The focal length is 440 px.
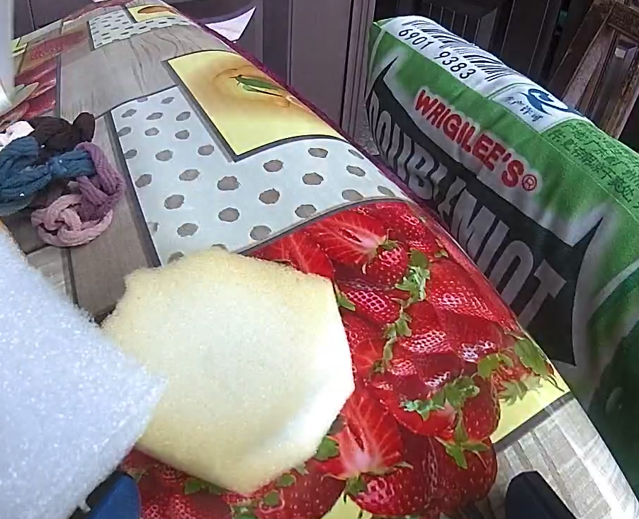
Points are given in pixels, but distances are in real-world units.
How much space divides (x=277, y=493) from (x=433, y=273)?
0.09 m

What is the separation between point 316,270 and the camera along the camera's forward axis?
6.04 inches

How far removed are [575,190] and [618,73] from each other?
11.39 inches

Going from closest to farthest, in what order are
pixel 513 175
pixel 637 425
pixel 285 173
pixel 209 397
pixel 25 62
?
pixel 209 397, pixel 285 173, pixel 637 425, pixel 513 175, pixel 25 62

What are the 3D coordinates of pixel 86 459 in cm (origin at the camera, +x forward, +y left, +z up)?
(6.6, 4.4, -3.5)

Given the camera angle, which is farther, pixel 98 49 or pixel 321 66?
pixel 321 66

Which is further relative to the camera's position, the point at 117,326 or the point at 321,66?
the point at 321,66

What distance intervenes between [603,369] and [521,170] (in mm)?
170

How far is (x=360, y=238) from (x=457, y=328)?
0.162 ft

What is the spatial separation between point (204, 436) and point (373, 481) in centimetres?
4.6

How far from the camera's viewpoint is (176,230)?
16.8cm

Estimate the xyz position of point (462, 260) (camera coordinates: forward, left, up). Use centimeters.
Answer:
(16.8, -5.6, 0.1)

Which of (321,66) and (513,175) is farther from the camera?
(321,66)

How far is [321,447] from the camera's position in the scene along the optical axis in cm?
10.9

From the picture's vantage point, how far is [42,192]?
14.7 centimetres

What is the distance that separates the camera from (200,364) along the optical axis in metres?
0.10

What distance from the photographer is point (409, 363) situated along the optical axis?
129mm

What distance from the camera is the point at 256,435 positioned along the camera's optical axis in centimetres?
8.9

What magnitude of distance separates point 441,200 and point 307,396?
14.93 inches

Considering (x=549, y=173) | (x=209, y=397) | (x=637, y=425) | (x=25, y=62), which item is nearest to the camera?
(x=209, y=397)

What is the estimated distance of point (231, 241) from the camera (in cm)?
16.4

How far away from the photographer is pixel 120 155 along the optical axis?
20.8cm

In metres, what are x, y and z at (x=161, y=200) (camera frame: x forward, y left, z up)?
(0.181, 0.068, 0.028)
